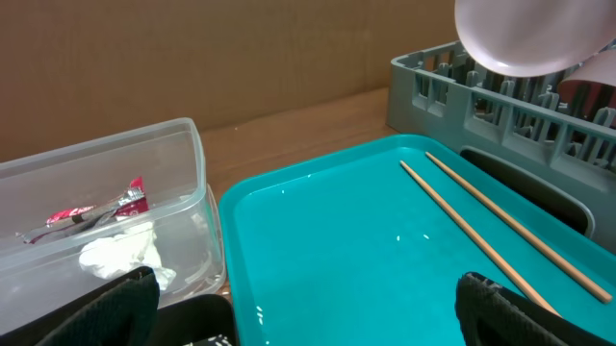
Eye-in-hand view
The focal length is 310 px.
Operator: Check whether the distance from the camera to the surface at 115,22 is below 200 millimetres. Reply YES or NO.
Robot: NO.
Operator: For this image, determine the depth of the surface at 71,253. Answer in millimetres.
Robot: Approximately 226 millimetres.
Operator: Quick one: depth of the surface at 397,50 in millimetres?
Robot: Approximately 629 millimetres.
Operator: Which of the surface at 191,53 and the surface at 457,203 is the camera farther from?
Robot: The surface at 191,53.
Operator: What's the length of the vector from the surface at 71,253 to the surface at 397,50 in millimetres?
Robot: Approximately 618 millimetres.
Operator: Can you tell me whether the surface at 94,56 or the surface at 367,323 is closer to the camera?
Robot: The surface at 367,323.
